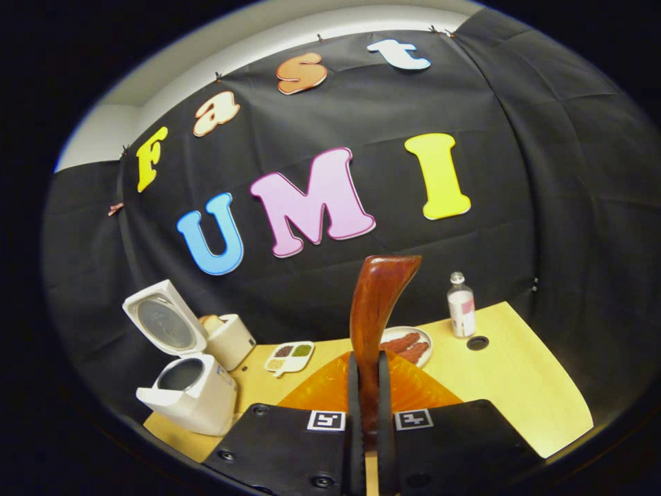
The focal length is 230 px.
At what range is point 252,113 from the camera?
26.22 inches

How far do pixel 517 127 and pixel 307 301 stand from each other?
1054mm

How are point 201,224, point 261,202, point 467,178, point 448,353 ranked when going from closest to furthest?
point 448,353
point 467,178
point 261,202
point 201,224

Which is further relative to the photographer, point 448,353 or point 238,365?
point 238,365

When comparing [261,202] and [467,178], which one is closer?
[467,178]

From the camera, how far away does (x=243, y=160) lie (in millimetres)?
710

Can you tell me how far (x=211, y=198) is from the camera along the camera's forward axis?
768mm

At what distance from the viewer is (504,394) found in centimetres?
21.2

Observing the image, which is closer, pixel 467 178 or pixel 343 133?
pixel 467 178

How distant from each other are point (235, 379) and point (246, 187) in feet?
2.458

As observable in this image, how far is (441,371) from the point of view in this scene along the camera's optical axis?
36.2cm

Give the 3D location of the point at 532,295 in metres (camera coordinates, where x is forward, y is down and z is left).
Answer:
(0.567, 0.210, -0.773)

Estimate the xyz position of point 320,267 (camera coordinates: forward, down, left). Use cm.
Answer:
(73.1, 7.3, 3.4)

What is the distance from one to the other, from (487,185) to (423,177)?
0.221m

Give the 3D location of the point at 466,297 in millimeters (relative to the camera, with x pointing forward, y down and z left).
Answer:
(404, 123, -293)

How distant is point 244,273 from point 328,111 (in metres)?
0.726

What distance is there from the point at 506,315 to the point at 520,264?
0.294 m

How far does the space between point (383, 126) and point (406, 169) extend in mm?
180

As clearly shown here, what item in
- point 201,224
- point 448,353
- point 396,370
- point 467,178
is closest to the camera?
point 396,370

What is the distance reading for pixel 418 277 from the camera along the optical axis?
66.0 centimetres

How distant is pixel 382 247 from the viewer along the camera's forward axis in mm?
667

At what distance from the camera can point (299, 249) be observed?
0.734m

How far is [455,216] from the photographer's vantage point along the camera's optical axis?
593mm
